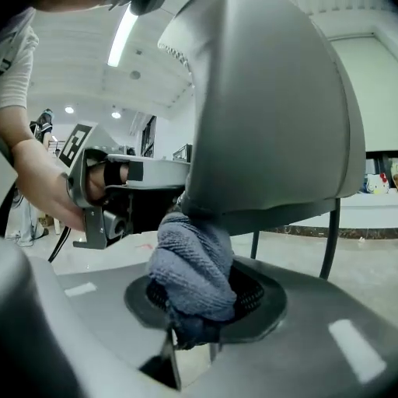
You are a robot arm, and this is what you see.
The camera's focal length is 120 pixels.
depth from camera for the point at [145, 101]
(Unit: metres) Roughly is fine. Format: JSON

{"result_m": 2.48}

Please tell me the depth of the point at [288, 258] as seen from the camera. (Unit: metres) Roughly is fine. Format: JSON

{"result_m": 0.57}

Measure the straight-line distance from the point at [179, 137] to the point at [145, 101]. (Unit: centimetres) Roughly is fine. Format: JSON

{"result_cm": 148}

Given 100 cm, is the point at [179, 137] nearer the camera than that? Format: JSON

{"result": false}

